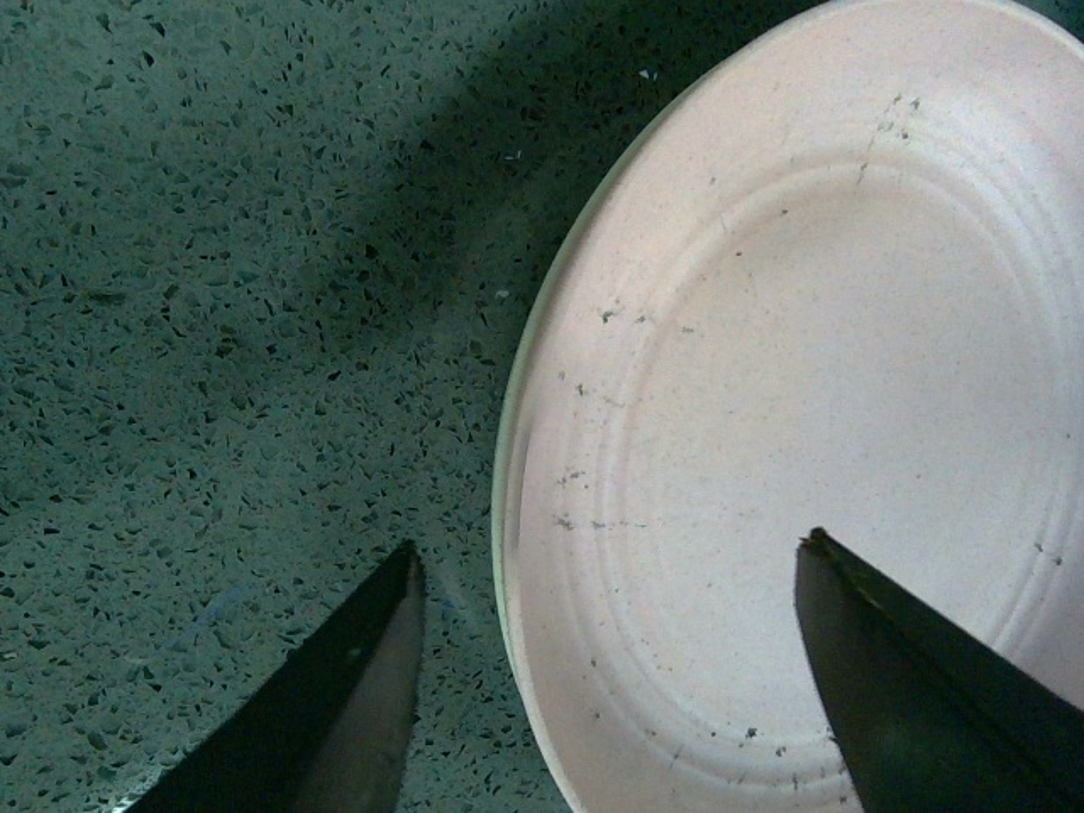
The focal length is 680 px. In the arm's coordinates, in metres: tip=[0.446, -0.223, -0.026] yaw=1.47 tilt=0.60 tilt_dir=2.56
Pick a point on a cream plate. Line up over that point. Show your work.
Cream plate: at (807, 320)
Where the gripper would land: (525, 520)
Error right in the picture ≈ 0.080 m
Error up in the picture ≈ 0.048 m
Picture right, in the arm's axes = (cos(yaw), sin(yaw)) = (cos(1.47), sin(1.47)) = (0.101, 0.995)
Picture up, in the arm's axes = (-sin(yaw), cos(yaw)) = (-0.995, 0.101)
Move = error right · picture right + error up · picture up = 0.080 · (0.101, 0.995) + 0.048 · (-0.995, 0.101) = (-0.040, 0.084) m
Goal = tip + move = (0.446, -0.223) + (-0.040, 0.084) = (0.406, -0.139) m
Distance to move = √((-0.040)² + 0.084²) = 0.093 m
Lined up before the move (within 0.02 m)? 0.093 ≥ 0.02, so no
